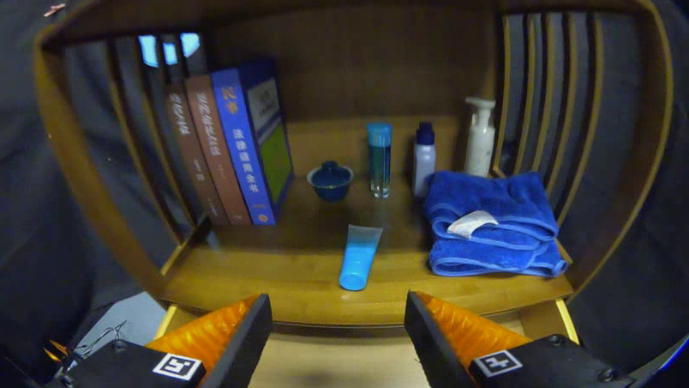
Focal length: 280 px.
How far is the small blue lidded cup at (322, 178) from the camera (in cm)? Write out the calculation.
Real size ≈ 7.1 cm
Edge pixels: (309, 172), (348, 189)
Size in pixels = sqrt((348 - 309)^2 + (189 - 172)^2) = 43 px
Distance = focal length * real size / size in pixels = 280 * 7.1 / 43 = 46.2 cm
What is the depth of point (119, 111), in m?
0.245
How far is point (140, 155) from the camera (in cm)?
28.8
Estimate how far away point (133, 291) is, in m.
1.107
